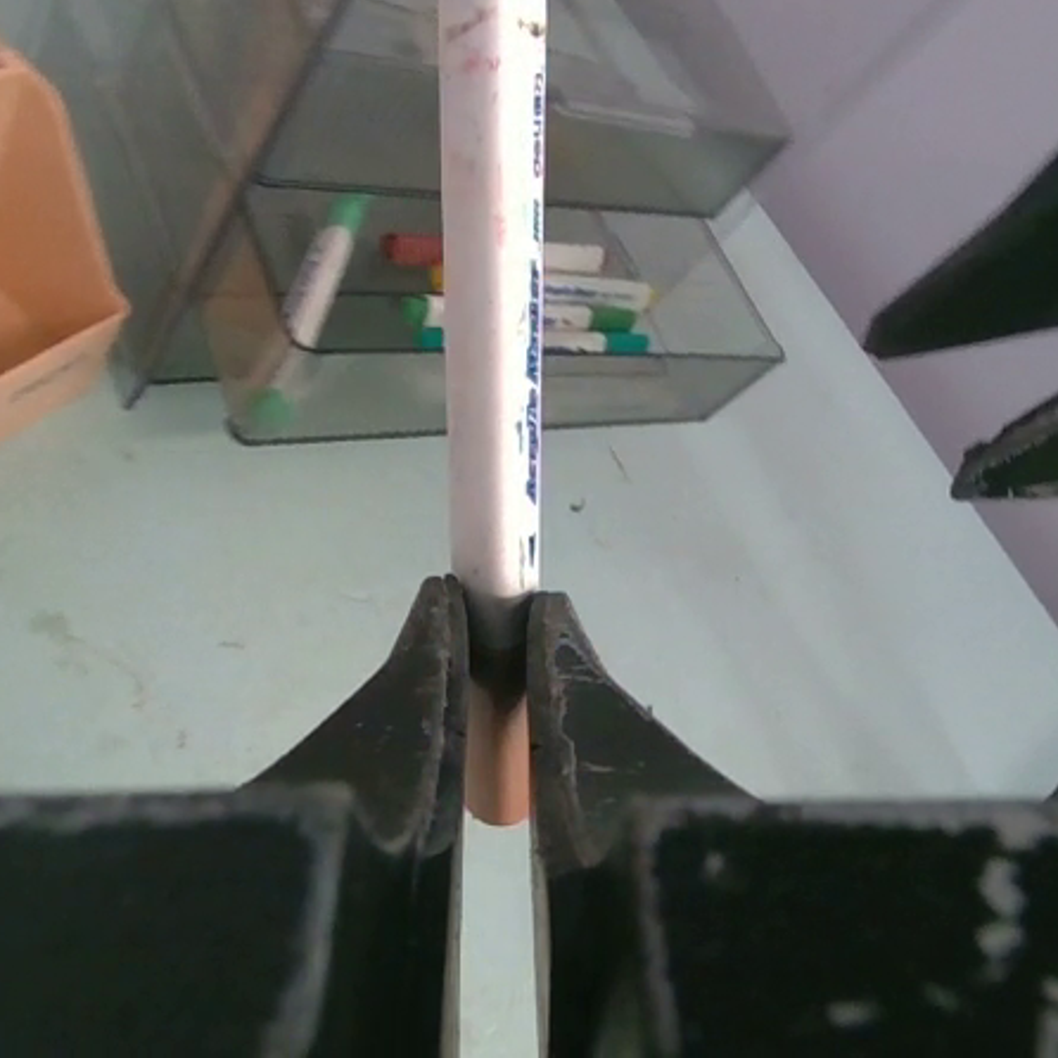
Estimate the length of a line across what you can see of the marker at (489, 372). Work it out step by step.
Real size: about 1.2 cm
Endpoints: (447, 372), (539, 372)
Size in pixels = 539 - 447 = 92 px
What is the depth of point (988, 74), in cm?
69.5
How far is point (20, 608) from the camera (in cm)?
30.6
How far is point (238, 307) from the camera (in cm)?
30.2
